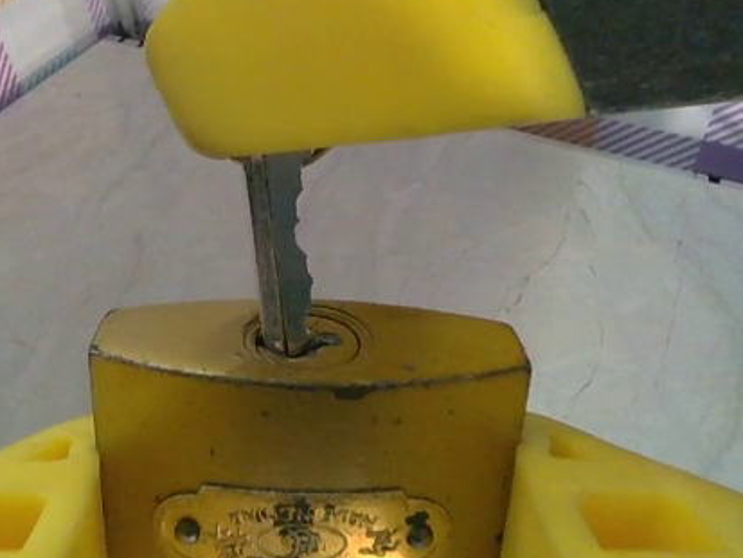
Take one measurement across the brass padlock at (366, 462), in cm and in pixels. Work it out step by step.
True size: about 4.4 cm
Endpoints: (101, 462), (513, 462)
Size in the image = 513 - 101 = 412 px
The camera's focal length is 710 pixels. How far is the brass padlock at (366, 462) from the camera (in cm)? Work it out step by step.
Distance = focal length * true size / size in the image = 710 * 4.4 / 412 = 7.6 cm
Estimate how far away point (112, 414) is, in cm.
7.4
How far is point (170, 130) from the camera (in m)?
0.669
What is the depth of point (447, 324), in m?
0.081
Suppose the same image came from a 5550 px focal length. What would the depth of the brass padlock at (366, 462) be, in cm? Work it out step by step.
Distance = focal length * true size / size in the image = 5550 * 4.4 / 412 = 59.3 cm
